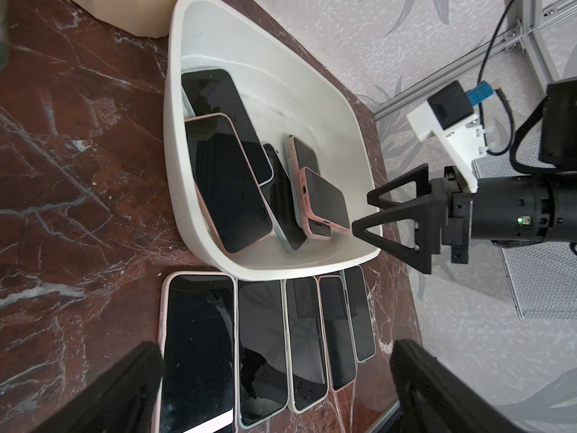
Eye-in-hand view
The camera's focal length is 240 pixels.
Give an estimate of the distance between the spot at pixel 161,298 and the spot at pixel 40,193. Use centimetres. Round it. About 12 cm.
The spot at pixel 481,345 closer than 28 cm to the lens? No.
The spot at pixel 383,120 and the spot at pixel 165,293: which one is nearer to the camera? The spot at pixel 165,293.
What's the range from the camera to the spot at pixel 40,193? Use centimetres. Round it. About 17 cm.
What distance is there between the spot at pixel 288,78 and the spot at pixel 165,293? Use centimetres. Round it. About 33 cm.
